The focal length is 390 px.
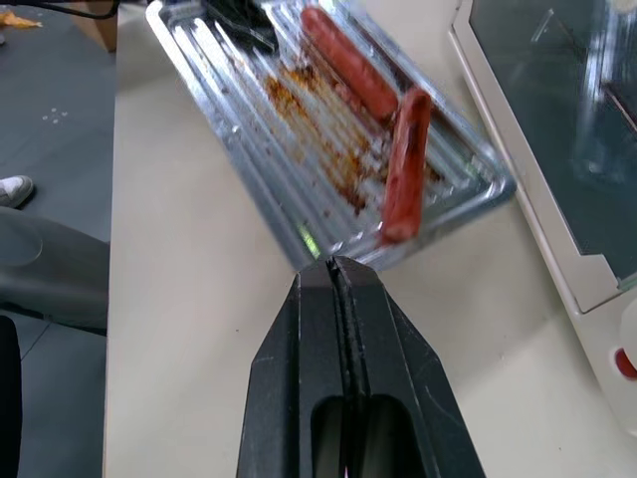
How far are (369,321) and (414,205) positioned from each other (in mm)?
139

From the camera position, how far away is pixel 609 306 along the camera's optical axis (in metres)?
0.187

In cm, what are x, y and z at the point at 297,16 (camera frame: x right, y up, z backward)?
(-1.2, 16.8, -29.3)

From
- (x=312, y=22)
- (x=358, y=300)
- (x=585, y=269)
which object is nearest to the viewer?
(x=358, y=300)

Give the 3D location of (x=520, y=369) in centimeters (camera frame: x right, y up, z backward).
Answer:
(11.5, -7.3, -21.7)

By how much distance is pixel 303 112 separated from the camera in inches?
10.07

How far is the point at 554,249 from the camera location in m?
0.219

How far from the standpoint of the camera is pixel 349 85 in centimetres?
26.1

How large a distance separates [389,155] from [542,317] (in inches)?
5.19

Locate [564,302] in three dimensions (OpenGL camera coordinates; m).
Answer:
(0.137, -0.034, -0.213)

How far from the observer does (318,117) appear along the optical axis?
0.833ft

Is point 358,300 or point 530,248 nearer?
point 358,300

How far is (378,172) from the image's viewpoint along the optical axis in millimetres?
232

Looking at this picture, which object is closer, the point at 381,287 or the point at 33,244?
the point at 381,287

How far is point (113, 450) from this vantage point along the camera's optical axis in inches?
7.18

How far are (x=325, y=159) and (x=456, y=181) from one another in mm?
79

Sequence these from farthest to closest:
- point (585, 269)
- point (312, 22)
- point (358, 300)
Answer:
point (312, 22) → point (585, 269) → point (358, 300)

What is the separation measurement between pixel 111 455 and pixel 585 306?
244mm

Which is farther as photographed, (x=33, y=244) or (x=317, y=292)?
(x=33, y=244)

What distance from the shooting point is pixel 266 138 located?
24.7 cm

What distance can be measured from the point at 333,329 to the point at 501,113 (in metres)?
0.257

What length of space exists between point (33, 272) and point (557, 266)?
1.418 feet

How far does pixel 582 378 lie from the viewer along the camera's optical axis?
0.215m
